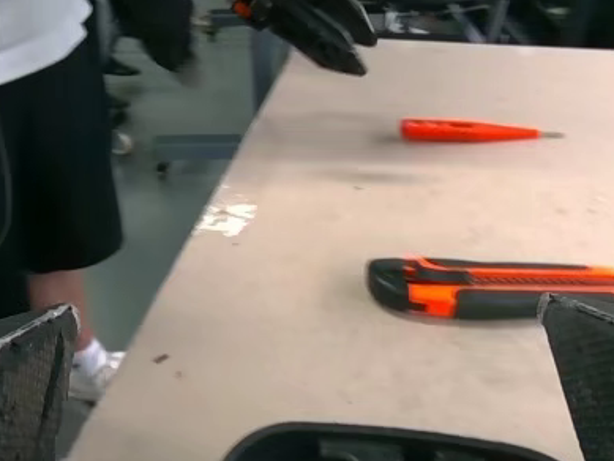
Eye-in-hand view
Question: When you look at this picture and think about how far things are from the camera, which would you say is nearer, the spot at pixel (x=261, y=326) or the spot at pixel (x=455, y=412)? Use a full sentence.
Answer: Between the spot at pixel (x=455, y=412) and the spot at pixel (x=261, y=326), the nearer to the camera turns out to be the spot at pixel (x=455, y=412).

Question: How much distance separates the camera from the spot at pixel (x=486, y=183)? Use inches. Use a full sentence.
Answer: Looking through the camera, the spot at pixel (x=486, y=183) is about 16.4 inches away.

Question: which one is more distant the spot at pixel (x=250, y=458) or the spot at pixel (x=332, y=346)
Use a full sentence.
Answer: As for the spot at pixel (x=250, y=458) and the spot at pixel (x=332, y=346), the farther away is the spot at pixel (x=332, y=346).

